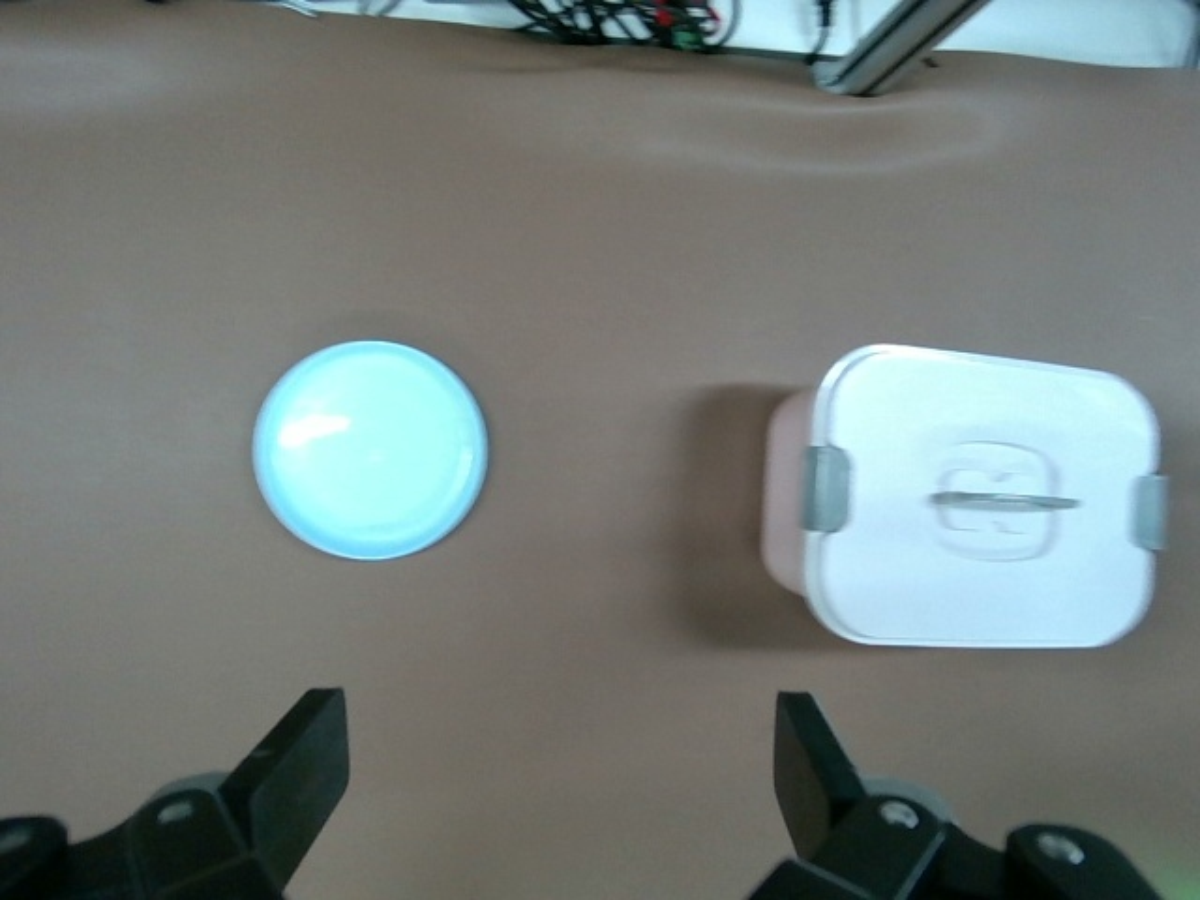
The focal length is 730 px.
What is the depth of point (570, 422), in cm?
67.3
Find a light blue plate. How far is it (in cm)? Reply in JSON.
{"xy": [368, 432], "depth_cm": 62.7}
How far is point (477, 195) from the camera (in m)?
0.657
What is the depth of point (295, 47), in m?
0.624
